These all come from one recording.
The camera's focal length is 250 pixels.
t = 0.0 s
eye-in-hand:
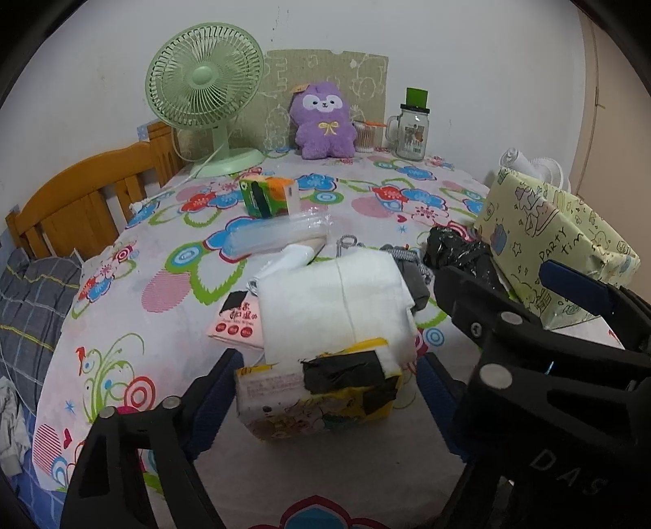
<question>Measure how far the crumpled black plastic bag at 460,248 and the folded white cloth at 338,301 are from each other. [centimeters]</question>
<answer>13.4</answer>
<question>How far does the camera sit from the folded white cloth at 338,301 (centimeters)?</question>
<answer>14.0</answer>
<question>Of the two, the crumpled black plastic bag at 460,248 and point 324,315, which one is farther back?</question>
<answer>crumpled black plastic bag at 460,248</answer>
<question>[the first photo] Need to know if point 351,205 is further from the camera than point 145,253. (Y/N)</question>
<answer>Y.</answer>
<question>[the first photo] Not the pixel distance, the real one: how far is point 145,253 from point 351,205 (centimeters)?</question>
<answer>27.6</answer>
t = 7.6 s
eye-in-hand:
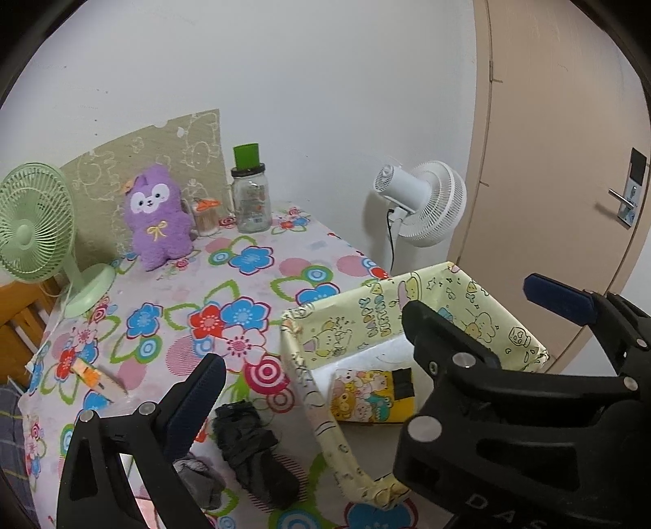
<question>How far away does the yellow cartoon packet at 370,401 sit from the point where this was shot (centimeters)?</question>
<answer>19.4</answer>
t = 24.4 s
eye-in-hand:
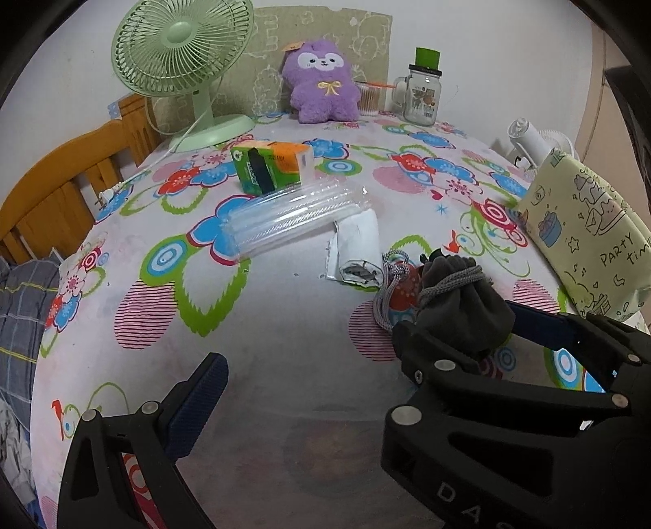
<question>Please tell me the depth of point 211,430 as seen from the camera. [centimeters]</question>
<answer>9.7</answer>
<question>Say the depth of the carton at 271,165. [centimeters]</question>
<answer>18.0</answer>
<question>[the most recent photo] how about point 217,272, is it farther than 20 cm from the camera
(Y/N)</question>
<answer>N.</answer>
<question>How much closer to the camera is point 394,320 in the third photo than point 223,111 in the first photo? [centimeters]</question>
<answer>20.0</answer>
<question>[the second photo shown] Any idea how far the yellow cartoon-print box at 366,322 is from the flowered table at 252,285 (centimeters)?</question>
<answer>21.4</answer>
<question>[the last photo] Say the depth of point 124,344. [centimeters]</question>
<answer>12.0</answer>
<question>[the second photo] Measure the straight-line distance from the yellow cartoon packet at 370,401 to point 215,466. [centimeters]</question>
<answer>16.2</answer>
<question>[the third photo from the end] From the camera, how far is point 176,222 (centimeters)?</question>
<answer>29.7</answer>
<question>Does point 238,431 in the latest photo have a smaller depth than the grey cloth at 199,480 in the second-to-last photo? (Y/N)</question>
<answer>Y.</answer>
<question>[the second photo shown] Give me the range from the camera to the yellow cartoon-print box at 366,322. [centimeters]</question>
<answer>23.7</answer>
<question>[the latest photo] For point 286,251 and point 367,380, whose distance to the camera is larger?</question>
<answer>point 286,251</answer>
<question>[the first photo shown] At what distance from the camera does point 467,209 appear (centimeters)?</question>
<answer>34.3</answer>
